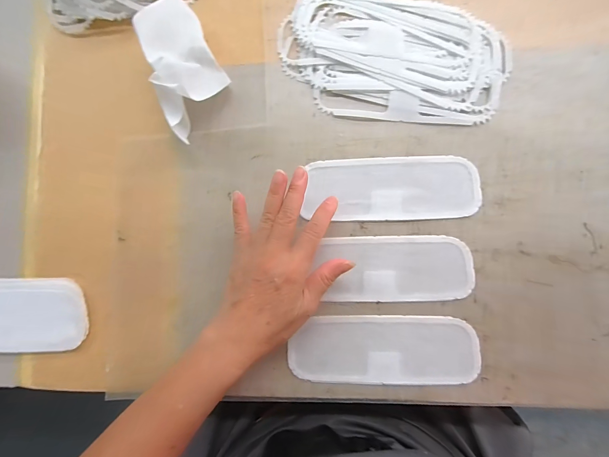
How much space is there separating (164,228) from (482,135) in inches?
14.26

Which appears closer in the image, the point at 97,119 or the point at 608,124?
the point at 608,124

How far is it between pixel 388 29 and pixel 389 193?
176 mm

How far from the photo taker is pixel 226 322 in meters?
0.250

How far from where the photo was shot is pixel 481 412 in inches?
15.06

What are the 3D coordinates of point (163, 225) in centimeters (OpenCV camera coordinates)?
(-16.0, -0.3, 32.2)

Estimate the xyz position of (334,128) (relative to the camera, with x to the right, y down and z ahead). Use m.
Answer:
(0.032, -0.111, 0.321)

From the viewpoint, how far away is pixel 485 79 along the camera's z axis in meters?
0.310

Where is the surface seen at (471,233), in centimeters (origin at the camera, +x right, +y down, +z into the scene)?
(17.4, 0.5, 31.0)

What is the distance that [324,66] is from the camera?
1.042ft

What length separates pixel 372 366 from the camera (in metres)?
0.303

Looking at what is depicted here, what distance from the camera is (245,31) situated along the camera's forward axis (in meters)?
0.330

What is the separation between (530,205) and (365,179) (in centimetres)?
17.2

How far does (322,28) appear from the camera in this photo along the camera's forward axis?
315 mm

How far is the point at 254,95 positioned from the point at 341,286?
9.23 inches

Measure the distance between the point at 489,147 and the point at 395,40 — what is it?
6.01 inches

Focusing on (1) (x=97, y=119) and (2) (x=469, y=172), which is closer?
(2) (x=469, y=172)

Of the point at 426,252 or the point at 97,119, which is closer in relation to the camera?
the point at 426,252

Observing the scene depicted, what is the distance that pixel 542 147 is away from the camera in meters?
0.309

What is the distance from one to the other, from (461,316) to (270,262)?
20.6cm

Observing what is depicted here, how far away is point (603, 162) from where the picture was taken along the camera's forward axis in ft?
1.002
